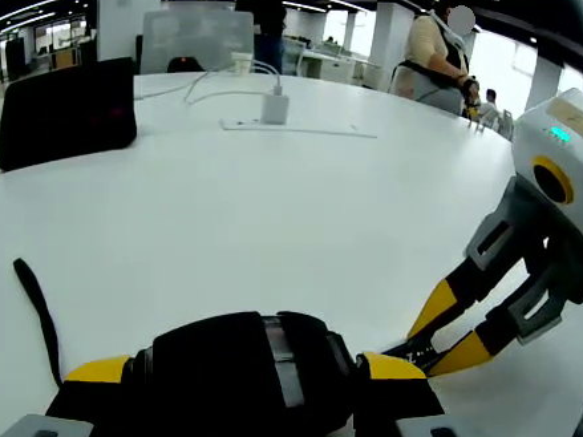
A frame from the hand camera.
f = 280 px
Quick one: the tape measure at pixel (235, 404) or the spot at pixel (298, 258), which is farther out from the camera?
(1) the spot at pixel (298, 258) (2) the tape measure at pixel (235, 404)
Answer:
(1) the spot at pixel (298, 258)
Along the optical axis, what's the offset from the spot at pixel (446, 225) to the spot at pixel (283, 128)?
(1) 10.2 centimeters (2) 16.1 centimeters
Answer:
(2) 16.1 centimeters
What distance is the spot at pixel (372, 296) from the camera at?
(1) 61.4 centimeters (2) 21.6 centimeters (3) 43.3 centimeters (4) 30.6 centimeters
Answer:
(2) 21.6 centimeters
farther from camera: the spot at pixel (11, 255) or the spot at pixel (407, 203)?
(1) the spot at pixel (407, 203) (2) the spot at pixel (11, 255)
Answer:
(1) the spot at pixel (407, 203)
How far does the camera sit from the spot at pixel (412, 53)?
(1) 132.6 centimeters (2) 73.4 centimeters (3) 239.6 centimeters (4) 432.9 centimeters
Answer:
(1) 132.6 centimeters
